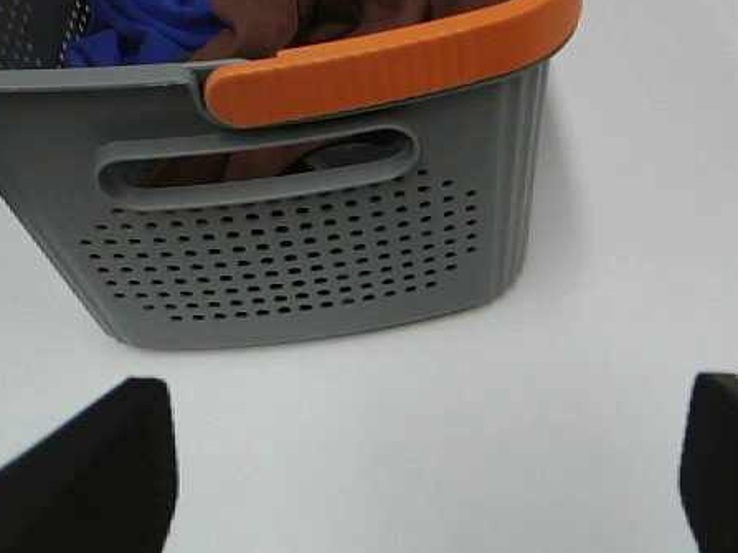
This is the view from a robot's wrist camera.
- camera proximity the spot at pixel (506, 382) vs the spot at pixel (484, 25): The spot at pixel (484, 25)
- depth to the spot at pixel (298, 324): 409 millimeters
- the spot at pixel (212, 5) depth value: 453 millimeters
- farther one between the spot at pixel (164, 124) and the spot at pixel (276, 5): The spot at pixel (276, 5)
- depth to the spot at pixel (524, 18): 270 millimeters
- range the spot at pixel (164, 124) to the spot at pixel (212, 5): 189 millimeters
